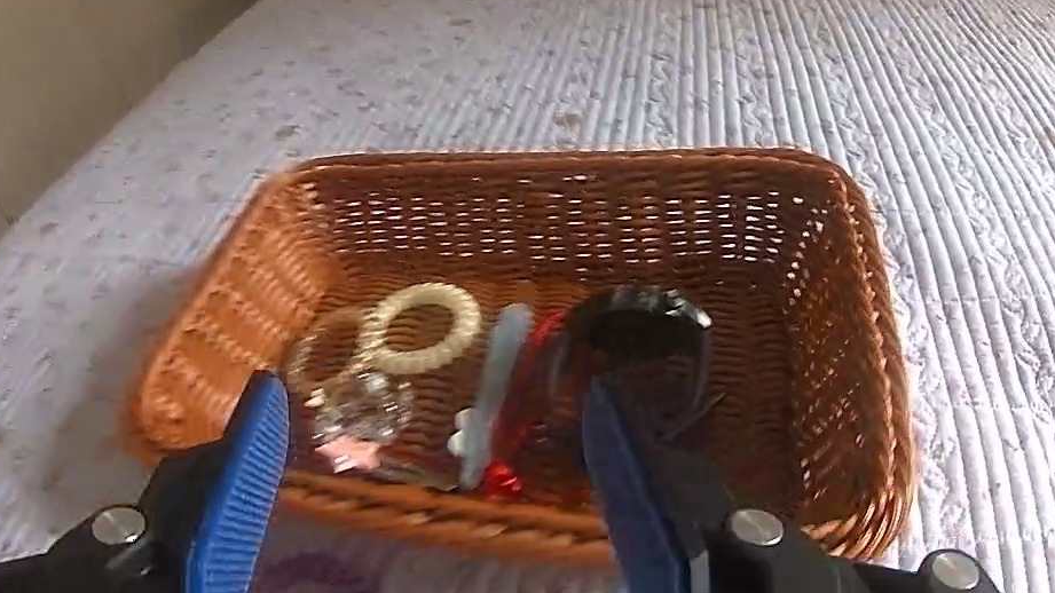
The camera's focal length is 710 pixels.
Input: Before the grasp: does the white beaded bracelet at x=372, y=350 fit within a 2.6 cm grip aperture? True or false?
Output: False
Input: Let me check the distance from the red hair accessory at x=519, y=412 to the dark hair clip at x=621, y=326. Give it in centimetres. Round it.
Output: 5 cm
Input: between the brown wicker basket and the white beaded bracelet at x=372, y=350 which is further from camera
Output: The white beaded bracelet
